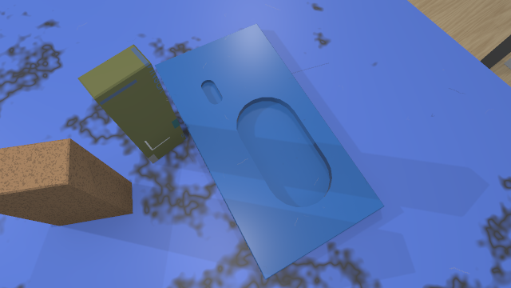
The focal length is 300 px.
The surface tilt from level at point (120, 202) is 90 deg.
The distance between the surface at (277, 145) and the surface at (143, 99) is 11.9 centimetres.
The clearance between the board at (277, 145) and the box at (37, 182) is 5.8 centimetres.
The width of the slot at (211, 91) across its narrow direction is 1.2 centimetres.
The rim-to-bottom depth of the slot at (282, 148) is 0.7 centimetres.
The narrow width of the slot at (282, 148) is 5.3 centimetres.
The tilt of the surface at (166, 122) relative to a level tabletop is 90 deg.
